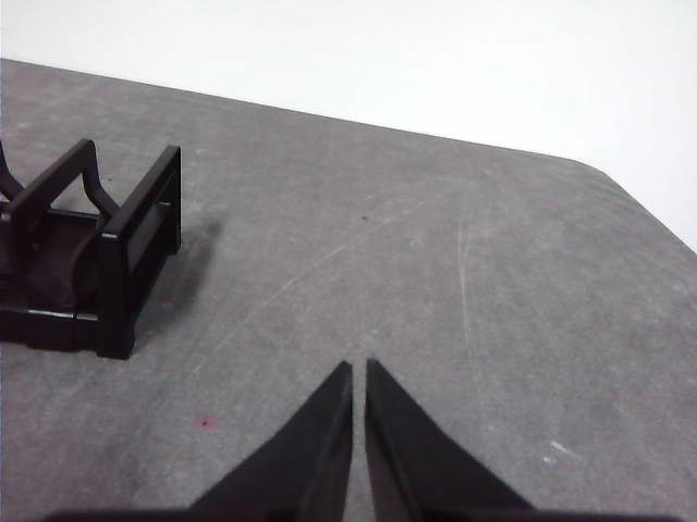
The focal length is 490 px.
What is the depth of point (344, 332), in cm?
31.9
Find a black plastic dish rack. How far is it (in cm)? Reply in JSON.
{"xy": [78, 271], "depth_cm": 26.8}
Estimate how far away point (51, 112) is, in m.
0.522
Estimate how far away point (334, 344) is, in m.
0.308
